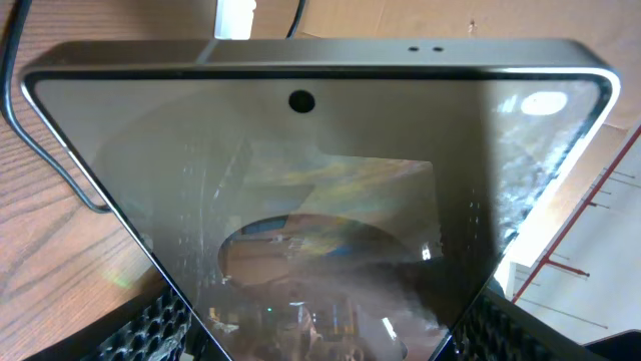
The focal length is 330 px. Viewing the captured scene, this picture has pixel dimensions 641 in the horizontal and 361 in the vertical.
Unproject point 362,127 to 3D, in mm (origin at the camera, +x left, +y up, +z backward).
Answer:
(-7, 9, -56)

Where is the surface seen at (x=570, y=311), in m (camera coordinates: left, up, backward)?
(-2.325, -1.222, -3.028)

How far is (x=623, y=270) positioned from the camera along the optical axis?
2.645m

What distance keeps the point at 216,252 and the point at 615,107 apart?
924 millimetres

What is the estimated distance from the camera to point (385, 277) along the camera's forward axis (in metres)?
0.084

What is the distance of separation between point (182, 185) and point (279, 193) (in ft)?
0.065

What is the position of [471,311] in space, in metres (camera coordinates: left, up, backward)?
(-0.041, -0.036, -0.089)

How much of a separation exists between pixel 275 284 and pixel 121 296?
0.380m

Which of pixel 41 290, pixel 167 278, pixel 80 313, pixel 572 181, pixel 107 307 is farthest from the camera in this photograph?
pixel 572 181

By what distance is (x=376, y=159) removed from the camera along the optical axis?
0.197ft

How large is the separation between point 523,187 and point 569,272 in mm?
3761

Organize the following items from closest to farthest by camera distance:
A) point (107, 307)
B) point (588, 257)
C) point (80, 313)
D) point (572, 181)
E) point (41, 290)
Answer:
point (41, 290), point (80, 313), point (107, 307), point (572, 181), point (588, 257)

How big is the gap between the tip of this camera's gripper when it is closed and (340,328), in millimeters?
14

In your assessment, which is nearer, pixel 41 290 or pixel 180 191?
pixel 180 191

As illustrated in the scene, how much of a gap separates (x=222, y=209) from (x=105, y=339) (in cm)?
3.3

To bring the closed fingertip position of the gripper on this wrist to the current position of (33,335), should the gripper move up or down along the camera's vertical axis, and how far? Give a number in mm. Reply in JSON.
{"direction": "down", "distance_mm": 94}

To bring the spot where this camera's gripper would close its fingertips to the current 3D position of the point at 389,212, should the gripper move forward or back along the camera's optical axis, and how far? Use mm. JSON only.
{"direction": "back", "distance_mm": 26}

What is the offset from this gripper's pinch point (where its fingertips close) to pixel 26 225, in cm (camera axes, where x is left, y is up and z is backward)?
(20.8, 0.3, -13.1)

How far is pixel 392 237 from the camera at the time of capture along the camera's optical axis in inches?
2.92

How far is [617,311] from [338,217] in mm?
3644

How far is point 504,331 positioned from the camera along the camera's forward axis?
0.243 ft

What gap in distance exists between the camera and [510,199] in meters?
0.064

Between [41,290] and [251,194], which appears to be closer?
[251,194]

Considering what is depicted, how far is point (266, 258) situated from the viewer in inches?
3.20

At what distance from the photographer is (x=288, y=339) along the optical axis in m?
0.105

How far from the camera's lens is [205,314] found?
9.9 cm

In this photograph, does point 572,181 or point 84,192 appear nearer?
point 84,192
